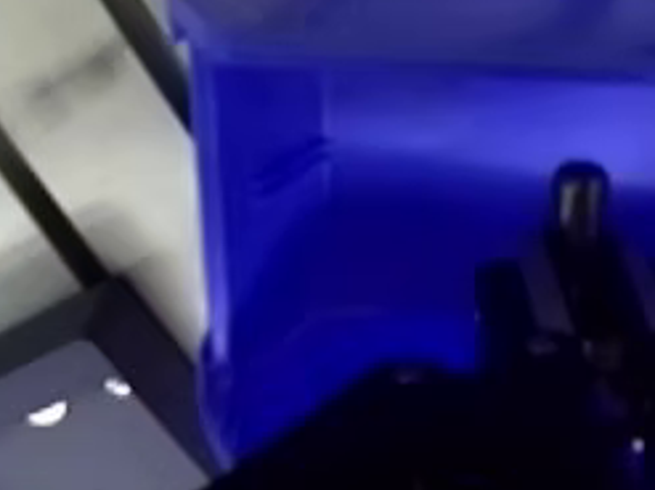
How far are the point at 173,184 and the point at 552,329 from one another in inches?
4.97

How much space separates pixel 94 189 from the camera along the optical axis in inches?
9.74

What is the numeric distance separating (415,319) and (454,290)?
12 millimetres

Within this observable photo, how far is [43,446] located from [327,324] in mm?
99

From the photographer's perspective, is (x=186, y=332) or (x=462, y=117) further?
(x=186, y=332)

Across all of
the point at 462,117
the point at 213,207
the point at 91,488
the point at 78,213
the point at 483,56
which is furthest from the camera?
the point at 91,488

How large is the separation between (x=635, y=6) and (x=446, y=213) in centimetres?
8.2

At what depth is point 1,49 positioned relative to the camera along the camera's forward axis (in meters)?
0.231

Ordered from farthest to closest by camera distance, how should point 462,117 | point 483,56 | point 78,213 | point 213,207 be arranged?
point 78,213, point 462,117, point 213,207, point 483,56

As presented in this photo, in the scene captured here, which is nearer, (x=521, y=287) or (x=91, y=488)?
(x=521, y=287)

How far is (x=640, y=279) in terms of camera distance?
0.155 metres

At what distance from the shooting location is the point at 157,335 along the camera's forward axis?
0.854ft

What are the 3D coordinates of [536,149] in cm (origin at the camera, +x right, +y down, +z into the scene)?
(4.8, -2.2, 23.1)

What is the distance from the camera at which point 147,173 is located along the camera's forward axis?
0.244m

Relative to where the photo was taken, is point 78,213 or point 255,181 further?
point 78,213

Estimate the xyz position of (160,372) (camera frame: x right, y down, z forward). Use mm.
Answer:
(-42, 32, 255)

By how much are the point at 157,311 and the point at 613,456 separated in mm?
174

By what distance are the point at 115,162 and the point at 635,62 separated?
140 mm

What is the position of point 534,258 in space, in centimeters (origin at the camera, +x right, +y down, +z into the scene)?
(3.4, 0.2, 16.4)

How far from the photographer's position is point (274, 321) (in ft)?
0.776

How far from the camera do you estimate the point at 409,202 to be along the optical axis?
240 millimetres

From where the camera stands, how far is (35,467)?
28.7 centimetres

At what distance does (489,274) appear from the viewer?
0.170 metres
